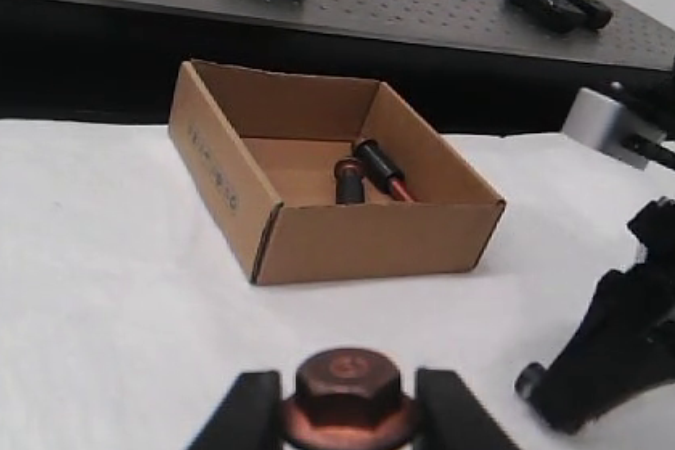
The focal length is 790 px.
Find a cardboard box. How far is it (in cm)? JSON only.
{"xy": [216, 167], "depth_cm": 43.5}
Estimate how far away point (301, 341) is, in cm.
37.7
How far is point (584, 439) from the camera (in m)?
0.379
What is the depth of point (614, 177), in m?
0.667
